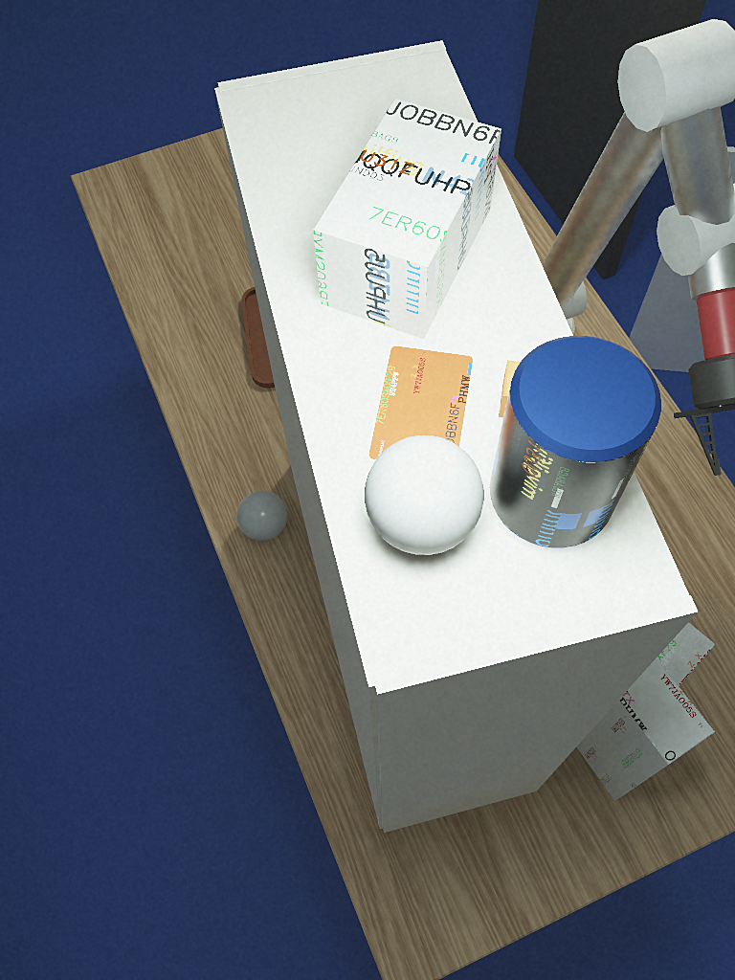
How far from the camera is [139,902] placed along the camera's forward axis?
184.9 cm

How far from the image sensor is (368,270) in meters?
0.554

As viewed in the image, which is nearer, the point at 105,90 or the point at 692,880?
the point at 692,880

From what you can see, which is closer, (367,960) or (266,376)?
(266,376)

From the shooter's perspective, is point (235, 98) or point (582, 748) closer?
point (235, 98)

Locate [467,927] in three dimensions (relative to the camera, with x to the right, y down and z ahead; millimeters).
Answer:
(110, 481, 986)

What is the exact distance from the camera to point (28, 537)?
88.02 inches

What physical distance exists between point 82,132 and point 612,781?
8.775ft

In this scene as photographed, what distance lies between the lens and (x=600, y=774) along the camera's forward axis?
41.03 inches

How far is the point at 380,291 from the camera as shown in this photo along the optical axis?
0.567m

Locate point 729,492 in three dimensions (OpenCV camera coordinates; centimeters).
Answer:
(49.4, 0.3, 122.4)

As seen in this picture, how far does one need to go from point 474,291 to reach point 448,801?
564mm

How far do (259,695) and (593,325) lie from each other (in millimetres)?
1149

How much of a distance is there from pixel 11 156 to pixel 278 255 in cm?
262.6

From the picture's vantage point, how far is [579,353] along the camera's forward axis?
0.450 metres

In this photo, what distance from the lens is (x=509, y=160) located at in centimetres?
279.7

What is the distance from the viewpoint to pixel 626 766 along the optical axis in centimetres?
94.9
